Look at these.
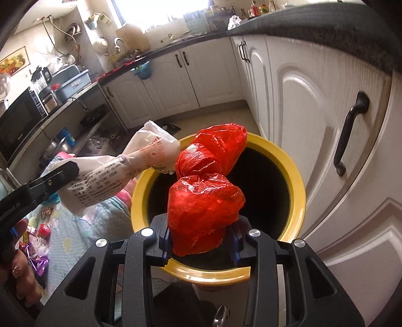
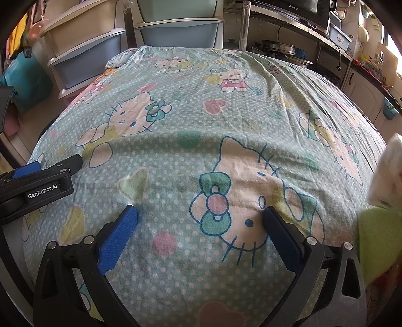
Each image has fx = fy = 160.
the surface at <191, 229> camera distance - 96 mm
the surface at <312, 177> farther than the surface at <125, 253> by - 37 mm
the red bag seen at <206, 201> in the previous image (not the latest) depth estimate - 83 mm
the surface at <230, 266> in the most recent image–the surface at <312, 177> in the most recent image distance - 112 mm
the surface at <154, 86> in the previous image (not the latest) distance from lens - 1198 mm
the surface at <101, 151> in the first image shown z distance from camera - 1106 mm
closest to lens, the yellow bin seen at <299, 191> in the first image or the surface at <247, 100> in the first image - the yellow bin seen at <299, 191> in the first image
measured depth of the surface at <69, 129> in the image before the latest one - 1110 mm
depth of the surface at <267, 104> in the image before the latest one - 548 mm
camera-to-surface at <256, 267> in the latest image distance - 79 mm
